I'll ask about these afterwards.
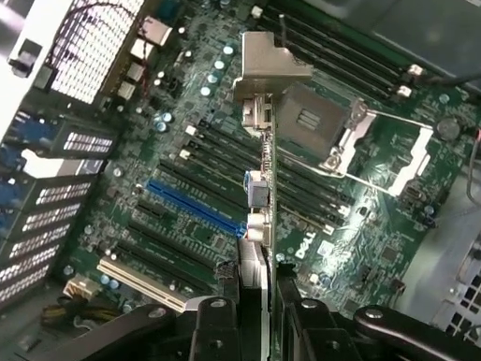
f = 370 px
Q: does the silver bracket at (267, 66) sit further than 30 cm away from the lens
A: No.
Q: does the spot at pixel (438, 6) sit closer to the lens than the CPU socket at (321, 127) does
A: Yes.
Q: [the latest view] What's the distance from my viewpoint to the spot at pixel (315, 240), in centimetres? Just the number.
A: 33.5
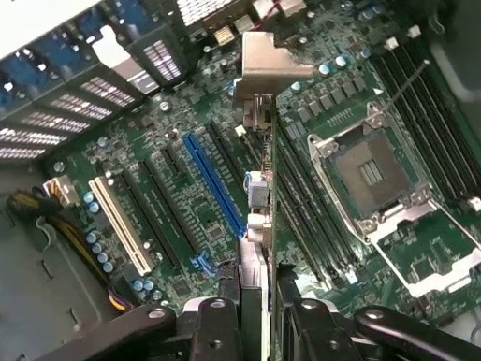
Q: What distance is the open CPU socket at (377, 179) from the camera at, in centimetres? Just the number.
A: 30.5
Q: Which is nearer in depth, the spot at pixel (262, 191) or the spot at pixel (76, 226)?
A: spot at pixel (262, 191)
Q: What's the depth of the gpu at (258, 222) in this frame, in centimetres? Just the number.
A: 15.3
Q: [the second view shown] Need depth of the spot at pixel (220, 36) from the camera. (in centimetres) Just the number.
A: 28.1
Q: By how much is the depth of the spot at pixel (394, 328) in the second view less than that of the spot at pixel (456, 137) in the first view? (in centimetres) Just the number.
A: 23.1
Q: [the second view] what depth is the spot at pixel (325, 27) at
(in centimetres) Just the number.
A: 29.9
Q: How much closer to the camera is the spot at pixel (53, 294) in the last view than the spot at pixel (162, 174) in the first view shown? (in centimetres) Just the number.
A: 8.8
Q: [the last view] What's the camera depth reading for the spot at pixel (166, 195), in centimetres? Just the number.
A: 29.8
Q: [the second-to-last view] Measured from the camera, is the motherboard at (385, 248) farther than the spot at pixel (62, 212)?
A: Yes.
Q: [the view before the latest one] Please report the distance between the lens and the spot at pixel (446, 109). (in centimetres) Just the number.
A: 33.0
